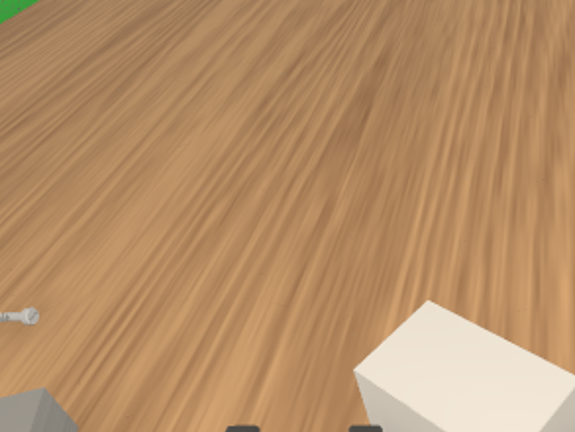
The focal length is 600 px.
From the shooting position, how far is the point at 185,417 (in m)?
0.261

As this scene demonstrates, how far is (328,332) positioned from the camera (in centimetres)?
27.8

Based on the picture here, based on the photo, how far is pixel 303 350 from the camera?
274mm

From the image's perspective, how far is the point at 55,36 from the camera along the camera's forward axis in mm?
836

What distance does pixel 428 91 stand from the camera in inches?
17.65

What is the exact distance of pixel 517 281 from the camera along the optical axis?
0.271 metres

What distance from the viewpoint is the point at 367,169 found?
38.3cm

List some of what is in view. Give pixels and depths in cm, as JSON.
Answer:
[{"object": "bolt", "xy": [16, 317], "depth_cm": 34.4}, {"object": "block", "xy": [473, 413], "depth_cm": 17.3}]

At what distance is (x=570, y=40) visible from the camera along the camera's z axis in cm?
45.7
